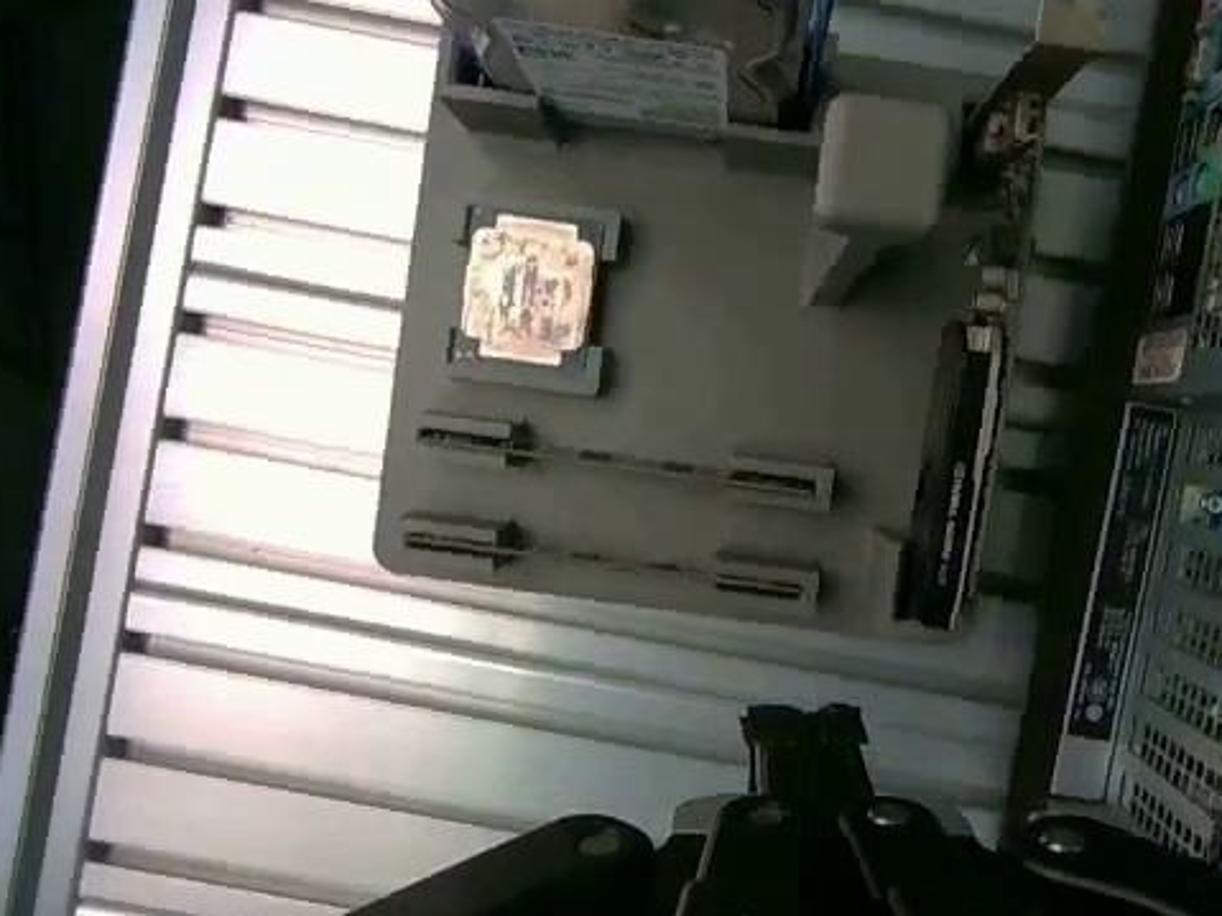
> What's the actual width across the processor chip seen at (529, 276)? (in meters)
0.043m
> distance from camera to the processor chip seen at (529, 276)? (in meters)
0.347m
